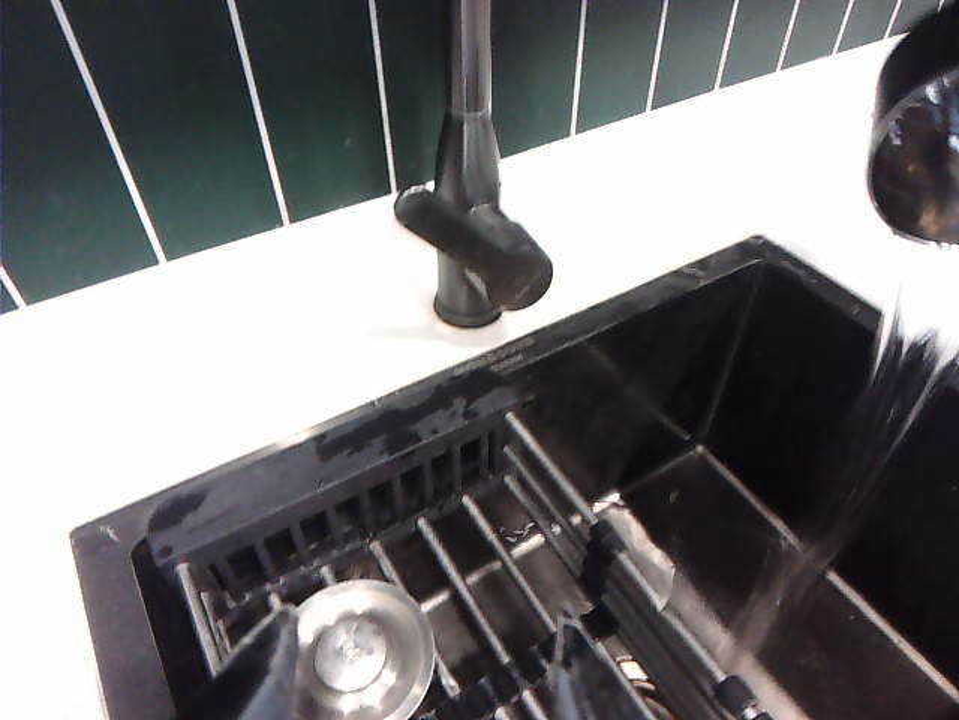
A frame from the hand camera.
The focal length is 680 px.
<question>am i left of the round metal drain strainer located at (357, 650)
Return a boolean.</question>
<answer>false</answer>
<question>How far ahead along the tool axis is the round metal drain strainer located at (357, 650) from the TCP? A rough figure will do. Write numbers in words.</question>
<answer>seven inches</answer>
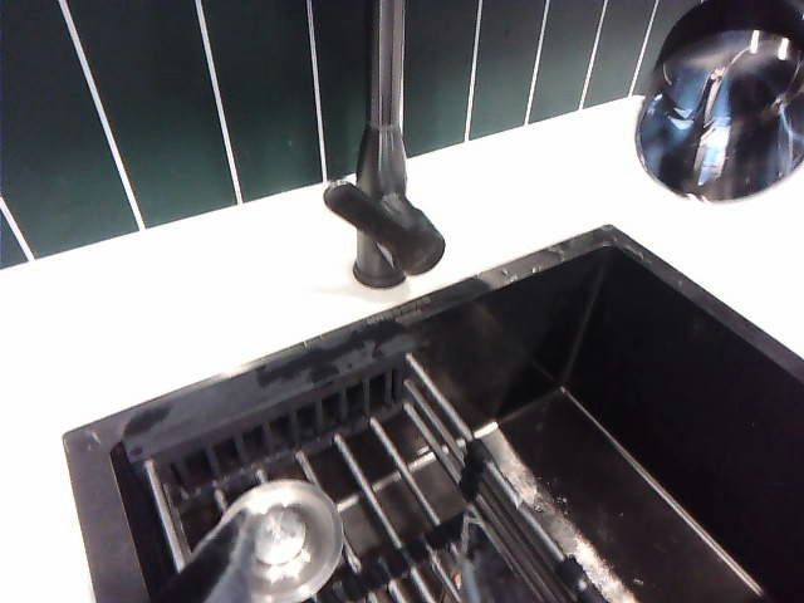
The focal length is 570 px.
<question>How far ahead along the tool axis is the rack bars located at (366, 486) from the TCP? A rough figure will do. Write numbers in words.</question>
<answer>nine inches</answer>
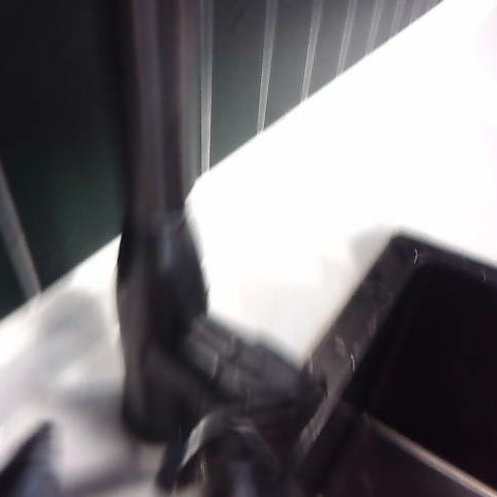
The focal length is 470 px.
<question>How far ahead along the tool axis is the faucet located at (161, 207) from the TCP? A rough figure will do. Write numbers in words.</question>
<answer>three inches</answer>
